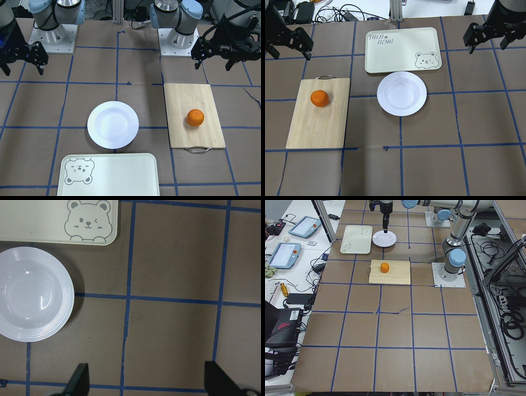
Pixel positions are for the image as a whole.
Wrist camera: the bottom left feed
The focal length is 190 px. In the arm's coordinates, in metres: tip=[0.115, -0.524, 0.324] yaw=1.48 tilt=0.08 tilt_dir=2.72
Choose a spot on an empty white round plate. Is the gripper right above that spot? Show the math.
Empty white round plate: at (32, 299)
Spot straight below the gripper: (133, 318)
Gap right in the picture ≈ -0.251 m
Gap up in the picture ≈ 0.052 m
Picture right, in the arm's axes = (cos(yaw), sin(yaw)) = (cos(1.48), sin(1.48)) = (0.091, 0.996)
Picture up, in the arm's axes = (-sin(yaw), cos(yaw)) = (-0.996, 0.091)
Move = gap right · picture right + gap up · picture up = -0.251 · (0.091, 0.996) + 0.052 · (-0.996, 0.091) = (-0.075, -0.245) m
Goal = tip + move = (0.115, -0.524) + (-0.075, -0.245) = (0.040, -0.769) m
Distance to move = √((-0.075)² + (-0.245)²) = 0.256 m
Lined up (within 0.02 m)? 0.256 ≥ 0.02, so no
